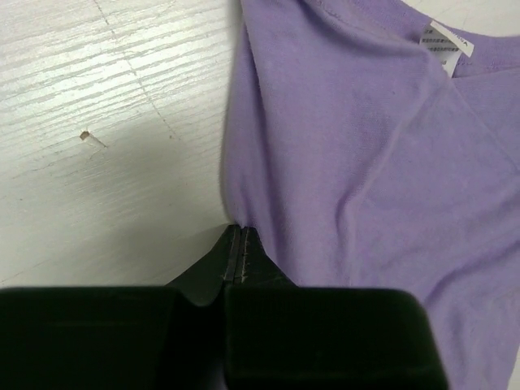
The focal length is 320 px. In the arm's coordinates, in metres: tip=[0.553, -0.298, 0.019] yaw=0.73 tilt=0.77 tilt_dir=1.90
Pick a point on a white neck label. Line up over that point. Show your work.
White neck label: at (445, 47)
Spot straight below the gripper: (242, 233)
Error right in the picture: about 0.099 m
Error up in the picture: about 0.088 m
Picture right, in the arm's axes = (cos(yaw), sin(yaw)) = (cos(0.73), sin(0.73)) = (0.745, 0.667)
Picture up, in the arm's axes = (-sin(yaw), cos(yaw)) = (-0.667, 0.745)
Move = error right * picture right + error up * picture up = 0.099 * (0.745, 0.667) + 0.088 * (-0.667, 0.745) = (0.015, 0.132) m
Goal = tip + move = (0.553, -0.298) + (0.015, 0.132) = (0.568, -0.166) m
Distance to move = sqrt(0.015^2 + 0.132^2) = 0.133 m
Lined up to begin with (within 0.02 m)? 0.133 >= 0.02, so no
